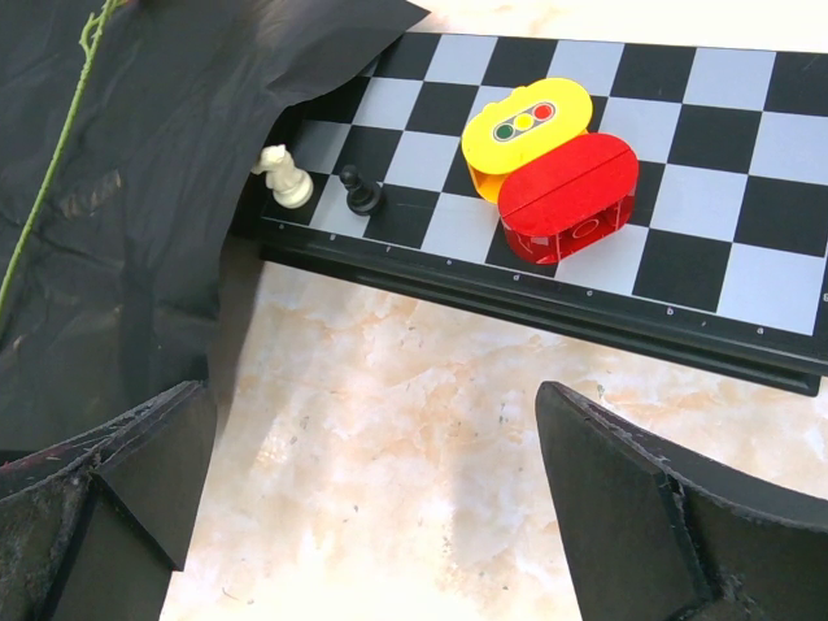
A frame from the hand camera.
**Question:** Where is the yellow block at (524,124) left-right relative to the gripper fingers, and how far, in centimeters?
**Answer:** 7.1 cm right.

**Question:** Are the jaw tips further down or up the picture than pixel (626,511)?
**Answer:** In the picture, the jaw tips appear further up.

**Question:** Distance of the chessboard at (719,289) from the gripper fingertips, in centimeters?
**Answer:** That's about 18.6 cm.

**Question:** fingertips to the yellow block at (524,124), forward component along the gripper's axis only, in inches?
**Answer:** Something like 6.4 in.

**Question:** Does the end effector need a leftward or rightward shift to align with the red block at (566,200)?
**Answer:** Going by the photo, right.

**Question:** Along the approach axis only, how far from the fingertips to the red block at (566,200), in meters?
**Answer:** I'd say 0.120 m.

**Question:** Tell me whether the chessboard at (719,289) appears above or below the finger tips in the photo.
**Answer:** In the photo, the chessboard at (719,289) is above the finger tips.

